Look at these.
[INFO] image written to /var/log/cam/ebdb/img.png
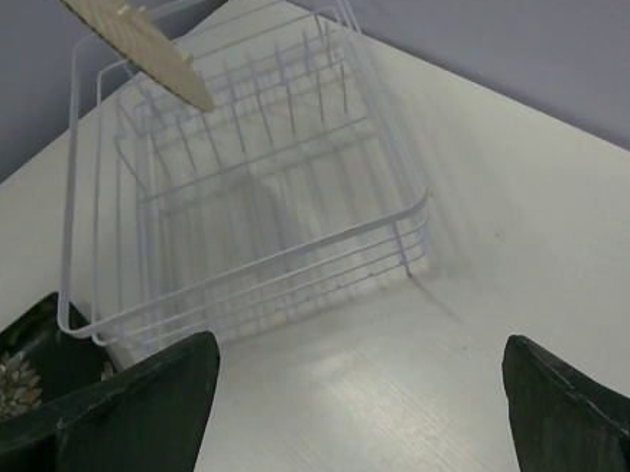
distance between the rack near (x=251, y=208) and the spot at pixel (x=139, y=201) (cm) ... 15
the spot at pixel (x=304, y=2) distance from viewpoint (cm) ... 79
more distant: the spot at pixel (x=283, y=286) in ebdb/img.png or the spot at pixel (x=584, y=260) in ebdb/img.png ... spot at pixel (x=283, y=286) in ebdb/img.png
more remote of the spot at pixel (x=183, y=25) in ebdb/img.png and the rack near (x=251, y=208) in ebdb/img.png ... spot at pixel (x=183, y=25) in ebdb/img.png
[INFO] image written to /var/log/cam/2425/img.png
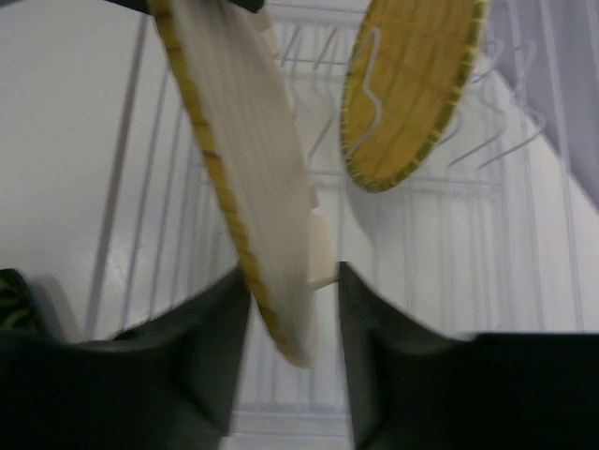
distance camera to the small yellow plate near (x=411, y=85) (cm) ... 23
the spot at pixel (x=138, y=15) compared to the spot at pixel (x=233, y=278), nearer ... spot at pixel (x=233, y=278)
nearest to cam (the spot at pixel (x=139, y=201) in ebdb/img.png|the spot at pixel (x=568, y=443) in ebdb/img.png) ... spot at pixel (x=568, y=443) in ebdb/img.png
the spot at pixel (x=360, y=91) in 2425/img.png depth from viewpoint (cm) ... 30
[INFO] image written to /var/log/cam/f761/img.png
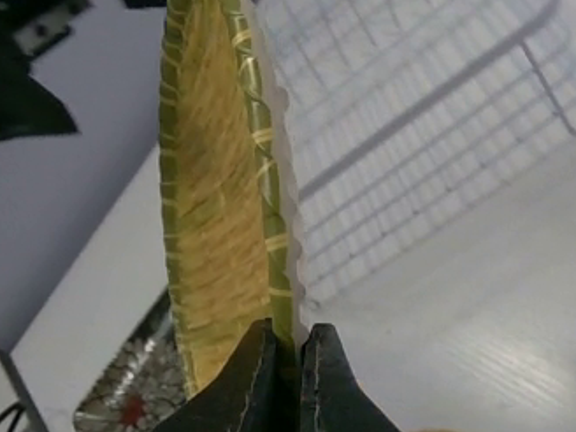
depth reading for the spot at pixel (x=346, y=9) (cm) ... 76
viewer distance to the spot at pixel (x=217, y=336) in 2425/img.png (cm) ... 9
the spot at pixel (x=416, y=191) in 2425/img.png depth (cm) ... 33
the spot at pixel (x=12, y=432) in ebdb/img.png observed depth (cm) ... 9
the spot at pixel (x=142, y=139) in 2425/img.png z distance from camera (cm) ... 33
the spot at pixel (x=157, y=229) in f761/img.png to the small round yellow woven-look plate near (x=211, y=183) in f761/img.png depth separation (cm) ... 56
